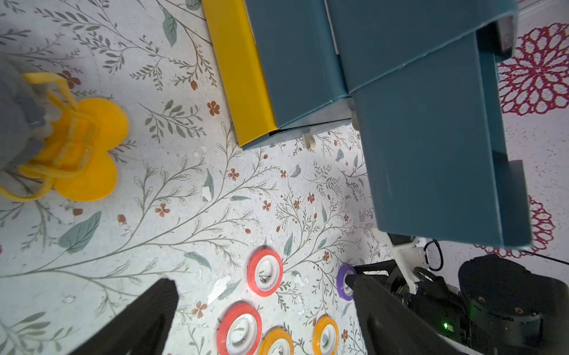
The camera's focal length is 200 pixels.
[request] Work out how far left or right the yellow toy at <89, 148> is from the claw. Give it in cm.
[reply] 14.4 to the left
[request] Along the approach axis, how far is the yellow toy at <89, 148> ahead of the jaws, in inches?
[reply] 3.5
